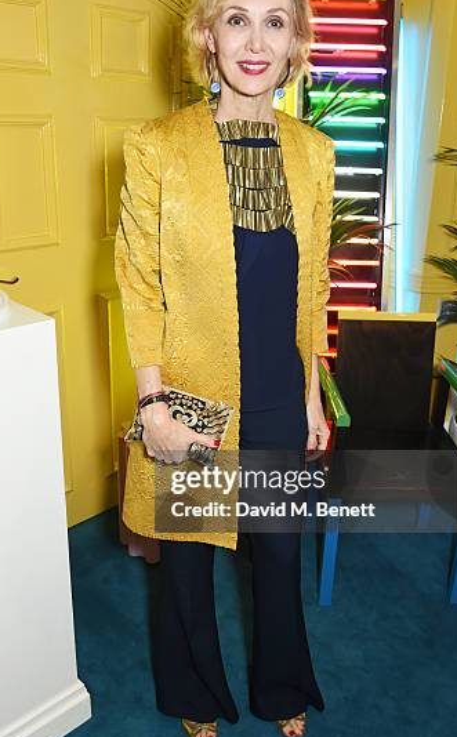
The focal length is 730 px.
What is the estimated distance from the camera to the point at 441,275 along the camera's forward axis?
10.1 feet

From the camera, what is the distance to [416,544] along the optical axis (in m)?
2.68

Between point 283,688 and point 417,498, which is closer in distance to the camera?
point 283,688

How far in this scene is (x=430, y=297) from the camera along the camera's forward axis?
10.2 ft

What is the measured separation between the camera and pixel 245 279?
1487mm

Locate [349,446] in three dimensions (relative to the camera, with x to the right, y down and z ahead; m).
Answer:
(0.41, 0.26, 2.46)

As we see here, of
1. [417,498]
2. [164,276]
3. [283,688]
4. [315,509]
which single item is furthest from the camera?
[315,509]

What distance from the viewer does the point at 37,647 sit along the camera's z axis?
177cm

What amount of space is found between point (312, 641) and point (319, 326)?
102cm

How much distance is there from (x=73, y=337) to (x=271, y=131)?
4.25 ft

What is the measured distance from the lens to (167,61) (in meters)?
2.58

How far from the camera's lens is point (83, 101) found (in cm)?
237

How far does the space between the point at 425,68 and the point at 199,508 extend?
2.17 metres

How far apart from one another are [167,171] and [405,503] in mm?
1608

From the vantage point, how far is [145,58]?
251 centimetres

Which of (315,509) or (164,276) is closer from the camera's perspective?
(164,276)

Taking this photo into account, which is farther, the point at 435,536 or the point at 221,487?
the point at 435,536

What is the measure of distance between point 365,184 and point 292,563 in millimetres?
1679

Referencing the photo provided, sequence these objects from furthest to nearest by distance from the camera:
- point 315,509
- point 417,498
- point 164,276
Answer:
point 315,509
point 417,498
point 164,276

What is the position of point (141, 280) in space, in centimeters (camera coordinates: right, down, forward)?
(-18, -18, 150)

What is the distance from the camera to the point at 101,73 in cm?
240

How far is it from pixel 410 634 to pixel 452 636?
0.41 ft

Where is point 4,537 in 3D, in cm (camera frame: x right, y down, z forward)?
(-49, 37, 163)
